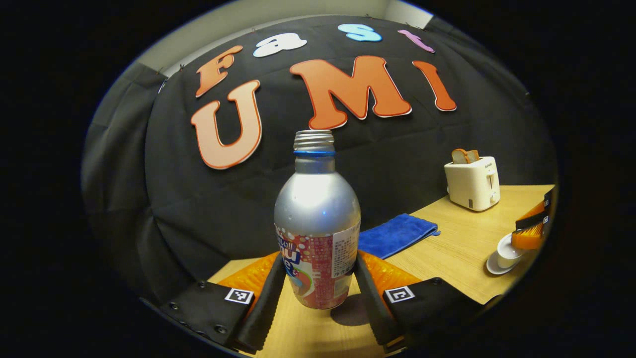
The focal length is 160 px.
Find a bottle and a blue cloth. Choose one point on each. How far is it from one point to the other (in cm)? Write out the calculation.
Bottle: pixel (316, 208), depth ≈ 8.7 cm
Blue cloth: pixel (391, 236), depth ≈ 36.0 cm
Gap across the image ≈ 24.4 cm
Depth gap = 36.0 - 8.7 = 27.3 cm
Total distance = √(gap across the image² + depth gap²) = √(24.4² + 27.3²) = 36.6 cm
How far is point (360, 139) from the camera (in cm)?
43.3
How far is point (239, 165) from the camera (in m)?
0.415
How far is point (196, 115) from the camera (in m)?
0.398
